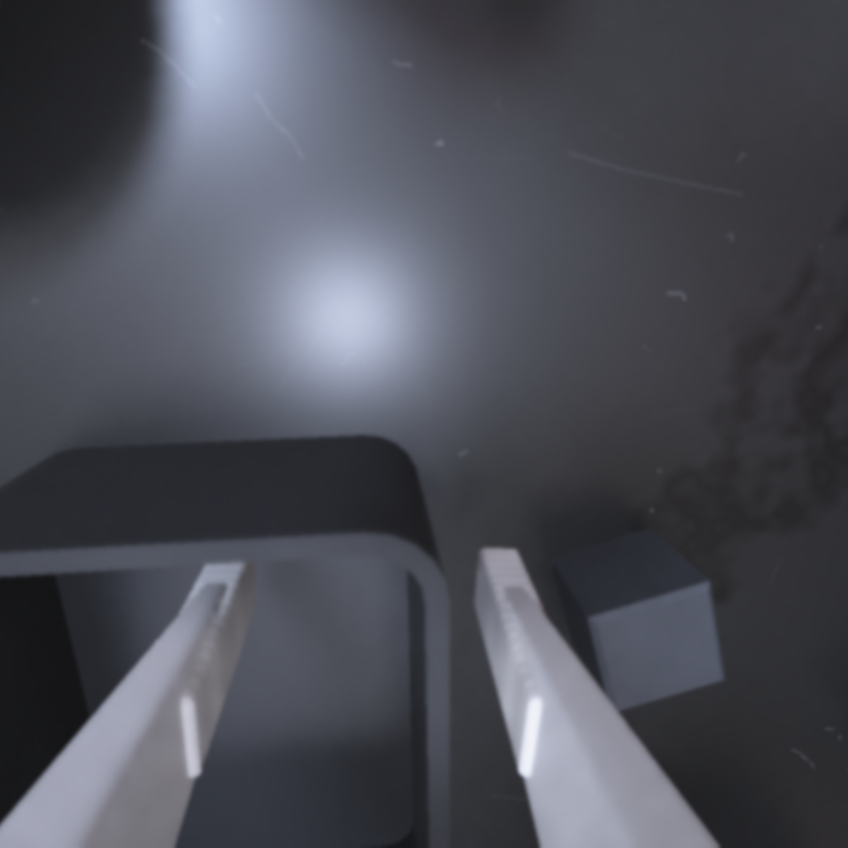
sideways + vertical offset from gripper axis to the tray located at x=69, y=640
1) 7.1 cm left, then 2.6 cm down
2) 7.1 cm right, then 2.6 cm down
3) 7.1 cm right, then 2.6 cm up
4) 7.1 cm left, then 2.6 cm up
1)
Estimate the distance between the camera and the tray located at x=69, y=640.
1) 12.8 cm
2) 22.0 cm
1)
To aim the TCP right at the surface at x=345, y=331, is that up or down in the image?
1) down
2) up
2)
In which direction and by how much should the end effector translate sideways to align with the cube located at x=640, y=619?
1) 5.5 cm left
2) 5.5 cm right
2)
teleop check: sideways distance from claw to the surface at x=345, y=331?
0.4 cm left.
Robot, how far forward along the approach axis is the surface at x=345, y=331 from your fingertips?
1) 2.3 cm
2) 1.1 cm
1)
